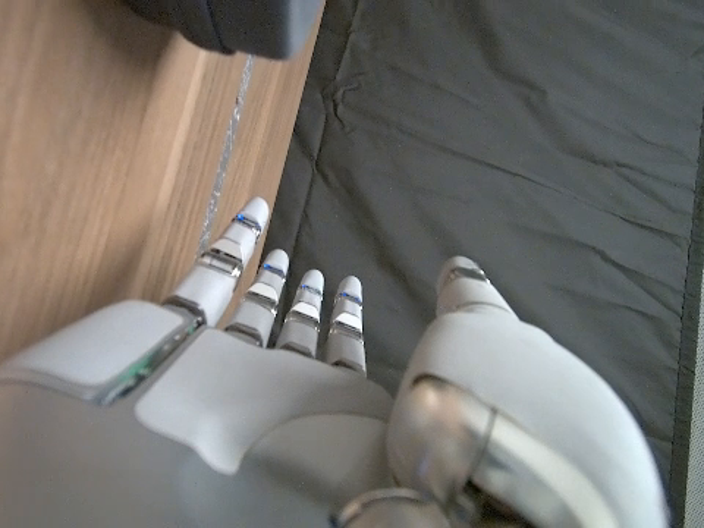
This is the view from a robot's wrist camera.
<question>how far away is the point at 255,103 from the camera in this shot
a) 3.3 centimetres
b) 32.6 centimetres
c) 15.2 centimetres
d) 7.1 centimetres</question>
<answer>b</answer>
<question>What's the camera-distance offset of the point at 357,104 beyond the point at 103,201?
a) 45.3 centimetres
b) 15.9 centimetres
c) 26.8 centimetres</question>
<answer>a</answer>
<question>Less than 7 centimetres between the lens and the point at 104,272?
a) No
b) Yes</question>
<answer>a</answer>
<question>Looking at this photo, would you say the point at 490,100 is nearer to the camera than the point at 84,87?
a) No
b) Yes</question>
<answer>a</answer>
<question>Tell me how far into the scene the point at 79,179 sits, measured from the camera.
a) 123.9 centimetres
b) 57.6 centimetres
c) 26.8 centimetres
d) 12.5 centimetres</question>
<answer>d</answer>
